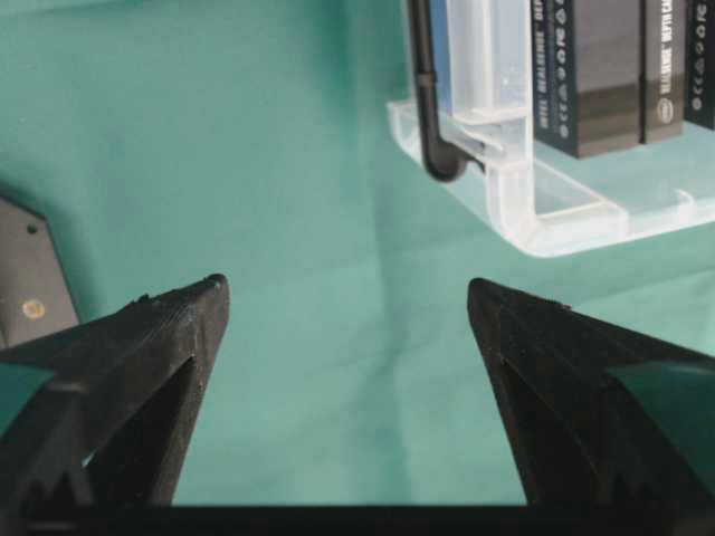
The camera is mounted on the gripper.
**Question:** Is the spot at pixel x=463, y=88 more than 0.2 meters from where the picture was taken? Yes or no?
**Answer:** Yes

**Question:** Checking: how far is the spot at pixel x=608, y=179 from my camera right now, in meters?
**Answer:** By my estimate, the spot at pixel x=608, y=179 is 0.323 meters from the camera.

**Question:** Please report the distance between the lens and the spot at pixel x=655, y=156. Use meters.
**Answer:** Measured from the camera, the spot at pixel x=655, y=156 is 0.337 meters away.

**Question:** Please report the distance between the lens and the spot at pixel x=673, y=260. Use meters.
**Answer:** The spot at pixel x=673, y=260 appears at a camera distance of 0.490 meters.

**Question:** What depth would a depth sensor at the camera report for the spot at pixel x=230, y=101, in meters?
**Answer:** The estimated depth of the spot at pixel x=230, y=101 from the camera is 0.375 meters.

**Question:** Find the depth of the spot at pixel x=358, y=466. Use meters.
**Answer:** The camera sees the spot at pixel x=358, y=466 at a depth of 0.496 meters.

**Question:** what is distance of the spot at pixel x=550, y=400 to the camera
Use meters.
**Answer:** The spot at pixel x=550, y=400 sits 0.118 meters from the camera.

**Question:** I'm wondering how far the spot at pixel x=358, y=466 is from the spot at pixel x=550, y=400. Use meters.
**Answer:** The spot at pixel x=550, y=400 and the spot at pixel x=358, y=466 sit about 0.396 meters from each other.

